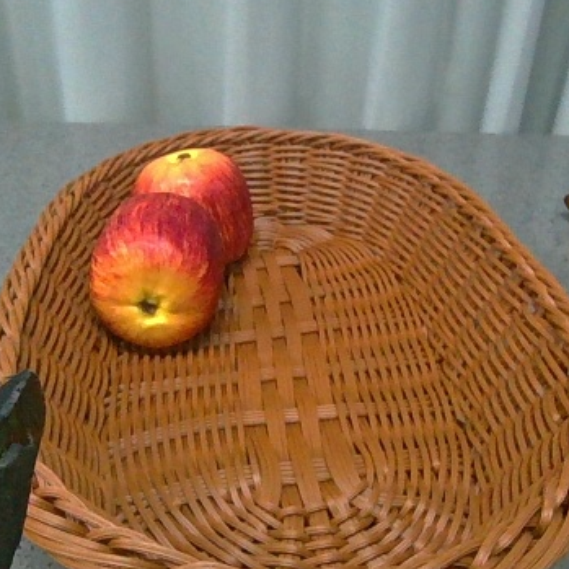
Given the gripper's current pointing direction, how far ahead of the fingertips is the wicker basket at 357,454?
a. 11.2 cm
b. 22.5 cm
a
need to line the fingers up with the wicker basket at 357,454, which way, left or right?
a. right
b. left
a
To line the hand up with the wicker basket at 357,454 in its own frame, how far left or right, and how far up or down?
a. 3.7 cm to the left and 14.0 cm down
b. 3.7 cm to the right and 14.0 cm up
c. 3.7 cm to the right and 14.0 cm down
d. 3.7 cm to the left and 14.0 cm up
c
